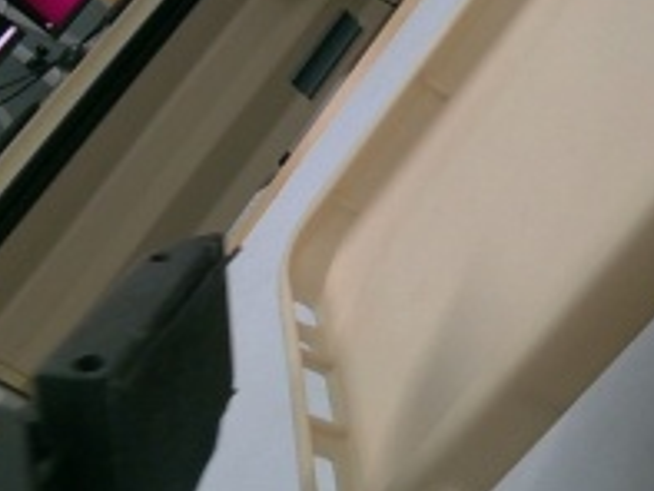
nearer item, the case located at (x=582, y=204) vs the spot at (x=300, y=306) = case located at (x=582, y=204)
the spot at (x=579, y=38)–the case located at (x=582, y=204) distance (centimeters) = 3.9
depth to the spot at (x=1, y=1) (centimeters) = 169.2
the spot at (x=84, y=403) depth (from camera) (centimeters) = 7.1
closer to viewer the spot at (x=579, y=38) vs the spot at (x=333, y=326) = spot at (x=579, y=38)
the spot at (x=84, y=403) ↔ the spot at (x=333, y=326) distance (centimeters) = 8.3
